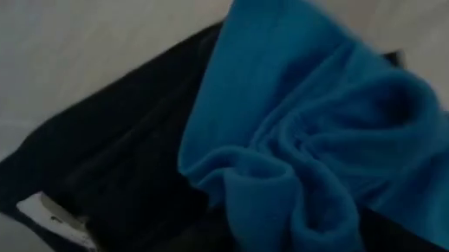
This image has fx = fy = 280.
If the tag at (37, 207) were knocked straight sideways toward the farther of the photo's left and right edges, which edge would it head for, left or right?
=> Right
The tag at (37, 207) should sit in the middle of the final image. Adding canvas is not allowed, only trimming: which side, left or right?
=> Right
